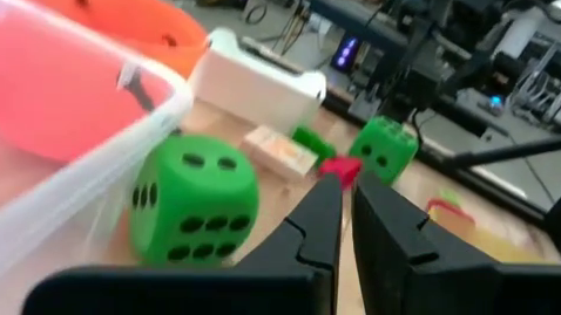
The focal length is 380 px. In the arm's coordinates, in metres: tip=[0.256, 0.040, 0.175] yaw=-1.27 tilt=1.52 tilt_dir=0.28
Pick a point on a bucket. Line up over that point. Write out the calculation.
Bucket: at (60, 57)
Going straight down, the gripper lands: below the picture
Gap right in the picture ≈ -0.153 m
Gap up in the picture ≈ 0.141 m
Picture right, in the arm's axes = (cos(yaw), sin(yaw)) = (cos(-1.27), sin(-1.27)) = (0.296, -0.955)
Picture up, in the arm's axes = (-sin(yaw), cos(yaw)) = (0.955, 0.296)
Move = gap right × picture right + gap up × picture up = -0.153 × (0.296, -0.955) + 0.141 × (0.955, 0.296) = (0.089, 0.188) m
Goal = tip + move = (0.256, 0.040) + (0.089, 0.188) = (0.345, 0.228) m
Length of the move = √(0.089² + 0.188²) = 0.208 m
Already lined up (within 0.02 m)? 0.208 ≥ 0.02, so no
